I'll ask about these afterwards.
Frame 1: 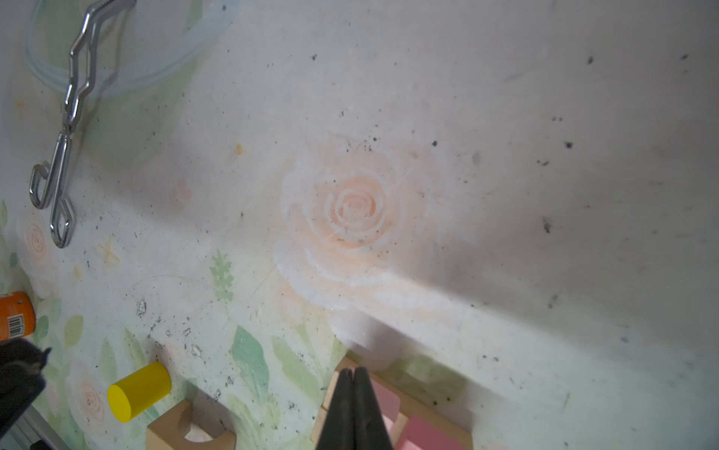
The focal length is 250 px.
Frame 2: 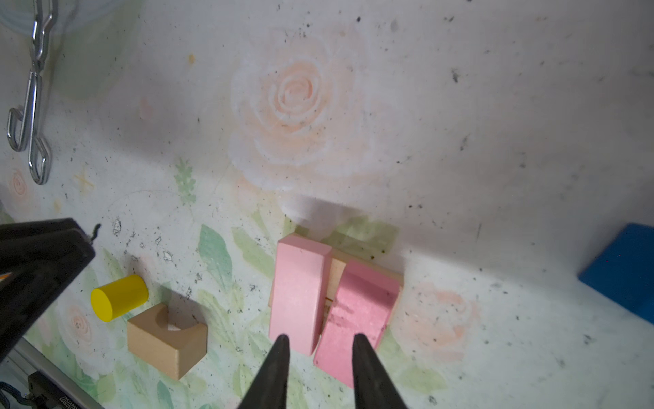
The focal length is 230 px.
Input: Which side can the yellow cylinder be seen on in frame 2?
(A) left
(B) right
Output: A
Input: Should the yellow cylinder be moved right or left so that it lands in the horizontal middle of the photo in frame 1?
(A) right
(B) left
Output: A
